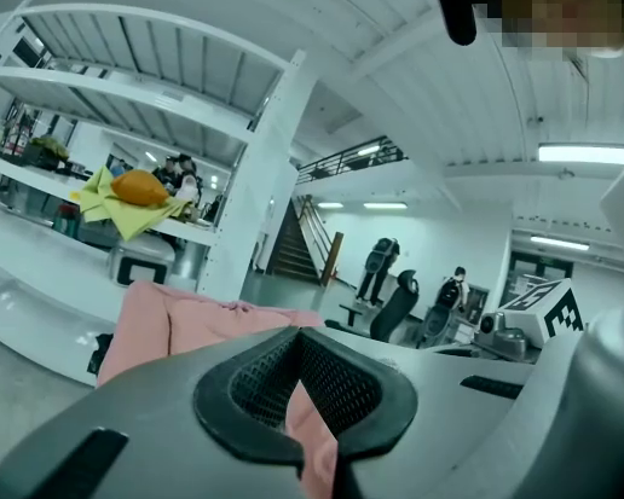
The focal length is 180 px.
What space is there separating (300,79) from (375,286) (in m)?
3.221

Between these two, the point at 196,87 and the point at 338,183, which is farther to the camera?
the point at 338,183

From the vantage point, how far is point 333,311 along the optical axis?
2.966 m

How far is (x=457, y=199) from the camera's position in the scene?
287.2cm

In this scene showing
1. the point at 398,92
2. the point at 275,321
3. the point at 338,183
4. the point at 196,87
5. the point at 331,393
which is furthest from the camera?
the point at 338,183

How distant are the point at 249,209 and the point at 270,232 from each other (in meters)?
2.298

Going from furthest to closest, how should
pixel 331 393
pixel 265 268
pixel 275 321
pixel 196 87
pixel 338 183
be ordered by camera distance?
pixel 338 183 → pixel 265 268 → pixel 196 87 → pixel 275 321 → pixel 331 393

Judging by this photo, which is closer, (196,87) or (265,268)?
(196,87)

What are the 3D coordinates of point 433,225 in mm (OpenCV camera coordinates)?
(2562, -479, 3498)

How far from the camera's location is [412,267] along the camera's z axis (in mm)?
3705

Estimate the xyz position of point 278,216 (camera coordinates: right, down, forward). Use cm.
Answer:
(-62.6, -61.9, 337.9)

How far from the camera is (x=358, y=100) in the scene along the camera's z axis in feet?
5.004

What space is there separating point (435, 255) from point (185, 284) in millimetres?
4054

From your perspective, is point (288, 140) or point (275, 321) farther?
point (288, 140)

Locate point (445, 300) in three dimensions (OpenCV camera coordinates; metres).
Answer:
(1.944, 0.753, 2.347)

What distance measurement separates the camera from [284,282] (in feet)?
11.283

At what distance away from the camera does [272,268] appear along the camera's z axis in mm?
3434

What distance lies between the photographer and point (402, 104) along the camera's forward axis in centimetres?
160.7

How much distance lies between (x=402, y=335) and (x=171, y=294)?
11.640ft

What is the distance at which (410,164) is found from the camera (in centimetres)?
278.0

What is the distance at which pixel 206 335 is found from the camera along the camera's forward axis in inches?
17.03

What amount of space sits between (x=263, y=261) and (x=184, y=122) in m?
2.885

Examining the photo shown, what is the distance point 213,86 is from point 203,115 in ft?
2.123
